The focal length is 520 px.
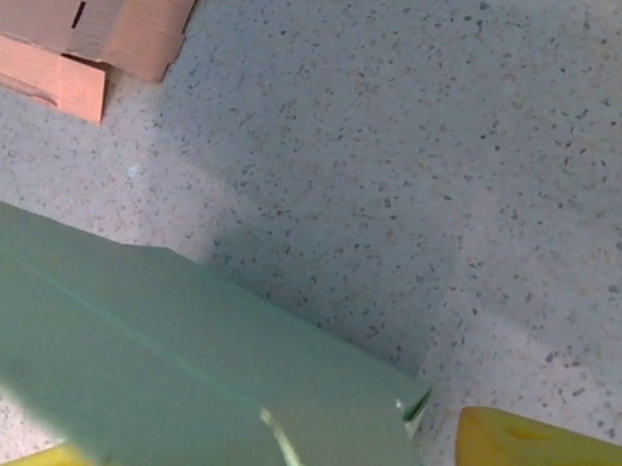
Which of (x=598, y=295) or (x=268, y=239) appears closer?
(x=598, y=295)

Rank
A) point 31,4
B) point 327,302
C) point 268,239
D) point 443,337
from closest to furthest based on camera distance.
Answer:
1. point 443,337
2. point 327,302
3. point 268,239
4. point 31,4

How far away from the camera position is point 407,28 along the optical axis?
265 mm

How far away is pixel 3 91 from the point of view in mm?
401

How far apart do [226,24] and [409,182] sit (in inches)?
6.19

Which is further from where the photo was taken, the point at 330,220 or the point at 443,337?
the point at 330,220

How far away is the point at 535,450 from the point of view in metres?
0.071

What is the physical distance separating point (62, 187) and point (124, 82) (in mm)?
82

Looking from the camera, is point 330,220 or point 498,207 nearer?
point 498,207

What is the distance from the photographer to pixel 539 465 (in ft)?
0.222

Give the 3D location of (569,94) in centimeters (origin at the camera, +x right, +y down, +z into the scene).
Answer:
(11.3, -6.1, 22.6)

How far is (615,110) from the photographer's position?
216mm

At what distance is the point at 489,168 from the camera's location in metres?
0.234

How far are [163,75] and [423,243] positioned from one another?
0.200 metres

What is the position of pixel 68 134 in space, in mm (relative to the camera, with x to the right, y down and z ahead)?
(-165, -67, 358)

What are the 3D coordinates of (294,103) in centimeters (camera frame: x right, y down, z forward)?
(-0.9, -7.0, 28.6)

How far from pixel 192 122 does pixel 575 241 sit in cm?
21.7

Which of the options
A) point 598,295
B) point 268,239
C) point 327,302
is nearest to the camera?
point 598,295

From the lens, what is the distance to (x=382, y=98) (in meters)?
0.264

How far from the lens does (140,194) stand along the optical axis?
1.048 ft

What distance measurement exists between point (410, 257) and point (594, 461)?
0.173 metres

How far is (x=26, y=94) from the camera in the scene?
1.266ft

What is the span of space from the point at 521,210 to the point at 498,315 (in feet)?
0.153
